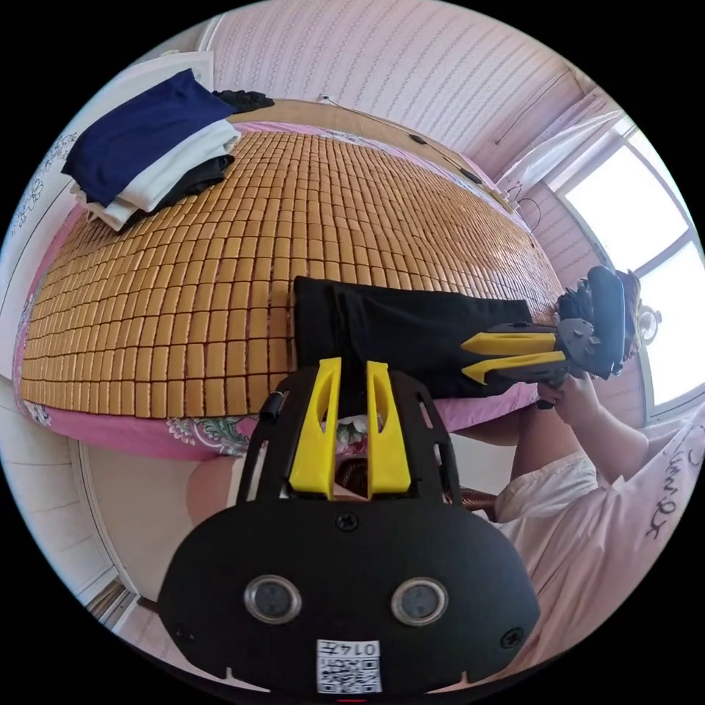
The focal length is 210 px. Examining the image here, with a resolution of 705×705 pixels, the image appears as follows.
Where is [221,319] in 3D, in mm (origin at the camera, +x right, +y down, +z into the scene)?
(-207, -63, 279)

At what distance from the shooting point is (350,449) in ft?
1.081

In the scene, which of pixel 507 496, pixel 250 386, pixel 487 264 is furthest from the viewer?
pixel 487 264

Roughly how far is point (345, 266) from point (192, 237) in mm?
322

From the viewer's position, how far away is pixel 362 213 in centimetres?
45.8

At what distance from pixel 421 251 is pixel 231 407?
53.6cm

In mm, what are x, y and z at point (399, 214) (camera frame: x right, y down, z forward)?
(133, -429, 512)

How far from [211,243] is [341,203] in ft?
1.086

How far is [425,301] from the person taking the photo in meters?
0.390

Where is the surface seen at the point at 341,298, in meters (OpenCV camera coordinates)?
(-0.020, -0.098, 0.322)

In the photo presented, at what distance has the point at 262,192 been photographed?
37.8 centimetres

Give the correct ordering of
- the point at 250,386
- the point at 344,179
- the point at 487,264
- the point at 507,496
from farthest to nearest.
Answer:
the point at 487,264
the point at 344,179
the point at 507,496
the point at 250,386

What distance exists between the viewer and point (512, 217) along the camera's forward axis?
1.109 metres

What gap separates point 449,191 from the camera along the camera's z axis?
2.443ft

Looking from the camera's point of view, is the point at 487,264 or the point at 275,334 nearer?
the point at 275,334

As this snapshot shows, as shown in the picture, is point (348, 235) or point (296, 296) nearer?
point (296, 296)

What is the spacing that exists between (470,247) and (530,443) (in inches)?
27.03

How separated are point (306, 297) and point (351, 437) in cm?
23.2

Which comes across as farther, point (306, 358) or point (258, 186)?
point (258, 186)

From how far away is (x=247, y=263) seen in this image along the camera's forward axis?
31.5 cm

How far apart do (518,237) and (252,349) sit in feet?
5.115

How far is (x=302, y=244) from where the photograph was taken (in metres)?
0.359

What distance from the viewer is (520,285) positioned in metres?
0.668
